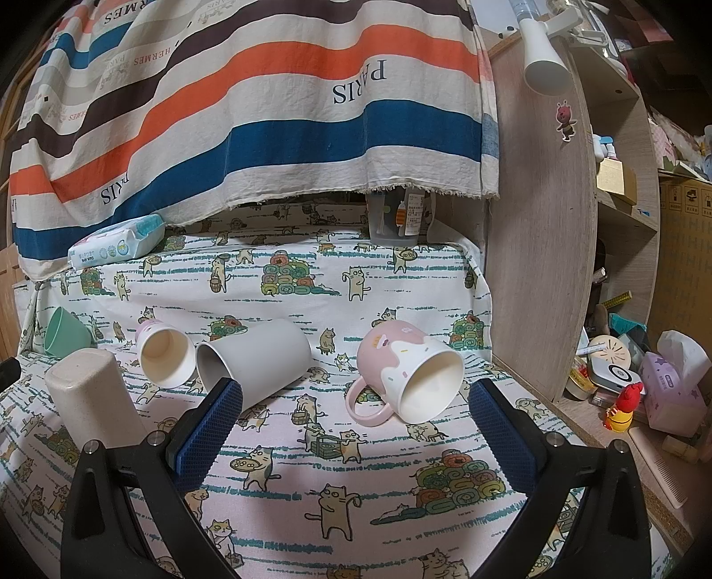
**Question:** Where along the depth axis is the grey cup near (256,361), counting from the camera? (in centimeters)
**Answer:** About 24.3 centimeters.

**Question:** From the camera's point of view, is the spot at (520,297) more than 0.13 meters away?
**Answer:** Yep.

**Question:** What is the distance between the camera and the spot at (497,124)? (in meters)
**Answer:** About 0.298 meters.

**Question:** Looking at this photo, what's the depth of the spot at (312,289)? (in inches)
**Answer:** About 15.1 inches.

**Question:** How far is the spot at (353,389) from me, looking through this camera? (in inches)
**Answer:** About 11.1 inches.

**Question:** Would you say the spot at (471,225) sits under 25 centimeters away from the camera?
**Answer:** Nope.

